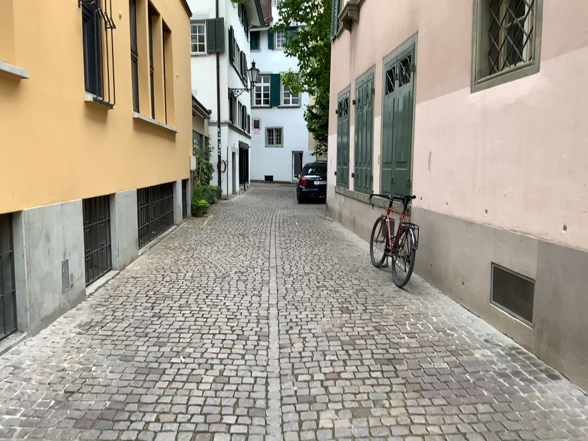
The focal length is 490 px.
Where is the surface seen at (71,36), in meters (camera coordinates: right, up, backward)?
(-2.07, 1.75, -4.64)

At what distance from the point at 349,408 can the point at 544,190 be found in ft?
6.85

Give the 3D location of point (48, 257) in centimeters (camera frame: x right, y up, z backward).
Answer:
(-209, -32, -425)

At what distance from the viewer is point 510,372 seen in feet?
11.1

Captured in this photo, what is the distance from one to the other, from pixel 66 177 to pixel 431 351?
141 inches

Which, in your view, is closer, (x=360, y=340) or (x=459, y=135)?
(x=360, y=340)

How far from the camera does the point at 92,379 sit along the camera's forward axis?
326 centimetres

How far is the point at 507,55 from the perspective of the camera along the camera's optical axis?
14.0ft

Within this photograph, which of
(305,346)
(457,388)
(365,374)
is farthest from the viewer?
(305,346)

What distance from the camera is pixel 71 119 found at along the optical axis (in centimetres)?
469

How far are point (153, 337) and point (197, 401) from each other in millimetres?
1171

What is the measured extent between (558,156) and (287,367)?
7.93 feet

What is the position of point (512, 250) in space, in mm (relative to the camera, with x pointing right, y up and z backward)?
(1816, -241, -3980)

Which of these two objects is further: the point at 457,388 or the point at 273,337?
the point at 273,337

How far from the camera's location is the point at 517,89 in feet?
12.9

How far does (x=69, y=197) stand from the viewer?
4664 mm

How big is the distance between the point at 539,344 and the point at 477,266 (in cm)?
106

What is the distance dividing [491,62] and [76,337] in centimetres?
433

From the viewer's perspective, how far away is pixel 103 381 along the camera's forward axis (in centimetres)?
323

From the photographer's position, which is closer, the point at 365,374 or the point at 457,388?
the point at 457,388

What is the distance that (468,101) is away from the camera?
4.73 m

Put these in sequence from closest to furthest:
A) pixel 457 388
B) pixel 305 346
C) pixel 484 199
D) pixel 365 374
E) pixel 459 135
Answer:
pixel 457 388
pixel 365 374
pixel 305 346
pixel 484 199
pixel 459 135

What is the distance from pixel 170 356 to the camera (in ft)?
12.1
